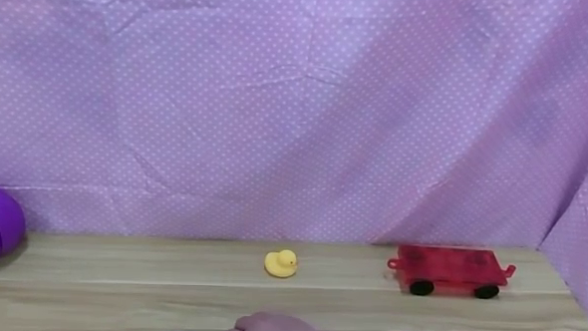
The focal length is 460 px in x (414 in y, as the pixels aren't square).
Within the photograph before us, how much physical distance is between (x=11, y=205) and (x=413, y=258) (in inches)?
23.11

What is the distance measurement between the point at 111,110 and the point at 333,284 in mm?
417

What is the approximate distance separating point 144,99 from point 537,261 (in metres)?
0.678

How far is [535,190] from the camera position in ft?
2.355

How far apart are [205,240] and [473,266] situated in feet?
1.389

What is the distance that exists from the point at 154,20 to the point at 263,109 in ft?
0.580

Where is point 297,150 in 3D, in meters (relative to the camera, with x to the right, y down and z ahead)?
(0.005, -0.022, 0.638)

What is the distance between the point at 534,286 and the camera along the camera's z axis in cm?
69.8

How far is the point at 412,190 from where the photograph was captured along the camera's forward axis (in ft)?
2.312

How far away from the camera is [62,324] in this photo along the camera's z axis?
566 mm

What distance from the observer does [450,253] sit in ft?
2.311

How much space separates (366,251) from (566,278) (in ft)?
1.045

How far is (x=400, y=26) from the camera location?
1.814 ft

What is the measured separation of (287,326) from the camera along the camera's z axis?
47.0 centimetres

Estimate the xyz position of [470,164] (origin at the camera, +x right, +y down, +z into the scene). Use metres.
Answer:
(0.255, 0.000, 0.670)

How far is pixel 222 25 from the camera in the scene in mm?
598

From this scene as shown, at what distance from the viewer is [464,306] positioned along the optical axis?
2.154ft

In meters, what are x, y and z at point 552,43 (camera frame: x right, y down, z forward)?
(0.311, -0.162, 0.576)
